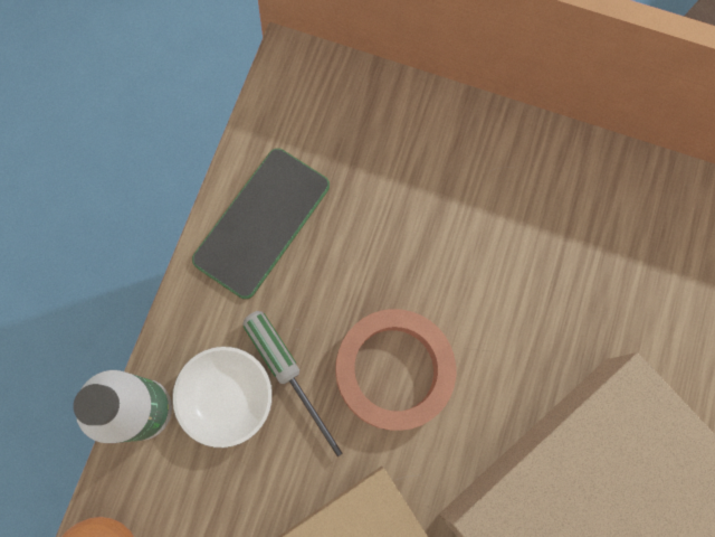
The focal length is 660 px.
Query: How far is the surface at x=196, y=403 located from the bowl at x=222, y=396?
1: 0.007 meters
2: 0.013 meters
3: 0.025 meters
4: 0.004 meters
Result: 3
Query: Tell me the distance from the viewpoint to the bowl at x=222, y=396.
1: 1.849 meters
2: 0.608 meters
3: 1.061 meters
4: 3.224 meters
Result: 2
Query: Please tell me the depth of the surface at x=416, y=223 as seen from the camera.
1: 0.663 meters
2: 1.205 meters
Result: 1
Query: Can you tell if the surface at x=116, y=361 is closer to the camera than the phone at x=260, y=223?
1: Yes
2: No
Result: 2
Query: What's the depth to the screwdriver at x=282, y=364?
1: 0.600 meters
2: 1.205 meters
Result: 1
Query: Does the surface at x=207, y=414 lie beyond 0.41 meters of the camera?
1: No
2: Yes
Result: 2
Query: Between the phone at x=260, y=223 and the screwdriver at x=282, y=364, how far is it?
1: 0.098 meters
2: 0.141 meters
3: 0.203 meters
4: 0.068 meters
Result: 2
